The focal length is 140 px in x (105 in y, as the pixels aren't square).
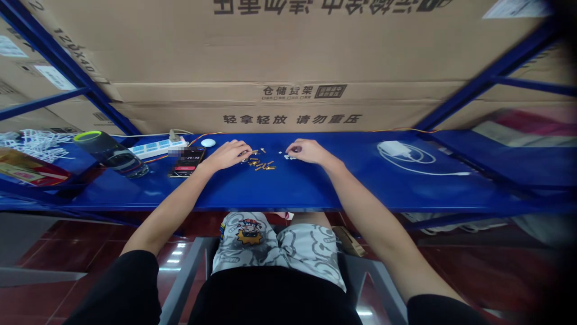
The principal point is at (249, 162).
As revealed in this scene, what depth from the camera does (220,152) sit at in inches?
15.22

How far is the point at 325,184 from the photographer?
46.4 cm

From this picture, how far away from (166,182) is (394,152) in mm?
754

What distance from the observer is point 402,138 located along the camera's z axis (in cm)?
56.6

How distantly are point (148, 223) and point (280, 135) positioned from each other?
56.0cm

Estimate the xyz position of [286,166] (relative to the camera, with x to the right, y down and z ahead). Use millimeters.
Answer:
(115, 15, 439)

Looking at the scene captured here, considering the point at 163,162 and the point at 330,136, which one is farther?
the point at 330,136

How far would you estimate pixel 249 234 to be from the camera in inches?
19.15

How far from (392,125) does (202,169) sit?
28.75 inches

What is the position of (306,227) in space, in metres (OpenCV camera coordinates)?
(0.204, 0.300, 0.503)

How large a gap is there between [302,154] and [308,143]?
4.1 centimetres

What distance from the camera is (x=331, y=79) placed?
38.7 centimetres

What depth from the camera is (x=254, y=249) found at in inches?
17.69

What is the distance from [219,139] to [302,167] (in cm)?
33.2

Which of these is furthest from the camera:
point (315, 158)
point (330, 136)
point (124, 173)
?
point (330, 136)

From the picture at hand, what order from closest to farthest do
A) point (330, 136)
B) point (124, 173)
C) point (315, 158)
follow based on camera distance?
1. point (315, 158)
2. point (124, 173)
3. point (330, 136)

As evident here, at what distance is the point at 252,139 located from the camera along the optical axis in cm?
57.3

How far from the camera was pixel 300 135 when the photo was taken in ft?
1.994

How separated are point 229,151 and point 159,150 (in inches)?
10.87

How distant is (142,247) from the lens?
25.6cm

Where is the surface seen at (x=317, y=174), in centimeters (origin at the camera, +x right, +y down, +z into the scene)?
(21.8, 4.7, 45.2)

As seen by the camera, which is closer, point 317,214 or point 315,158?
point 315,158
